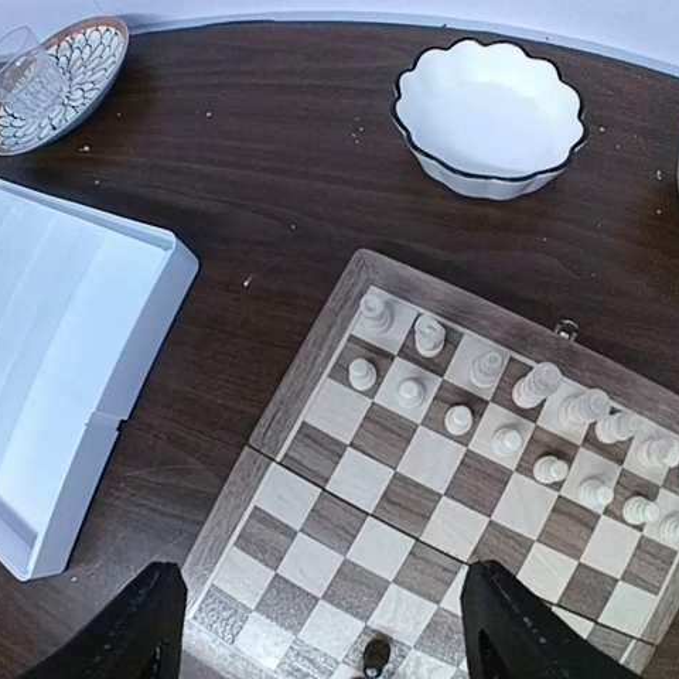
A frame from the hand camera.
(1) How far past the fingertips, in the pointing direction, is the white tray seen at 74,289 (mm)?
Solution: Looks like 288 millimetres.
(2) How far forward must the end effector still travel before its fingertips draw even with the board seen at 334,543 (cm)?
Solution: Looks like 12.5 centimetres.
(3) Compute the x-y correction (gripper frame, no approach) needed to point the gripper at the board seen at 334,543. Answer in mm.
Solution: It's 9 millimetres to the right and 124 millimetres down in the gripper's frame.
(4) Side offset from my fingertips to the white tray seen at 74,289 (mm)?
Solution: 204 millimetres to the left, approximately.
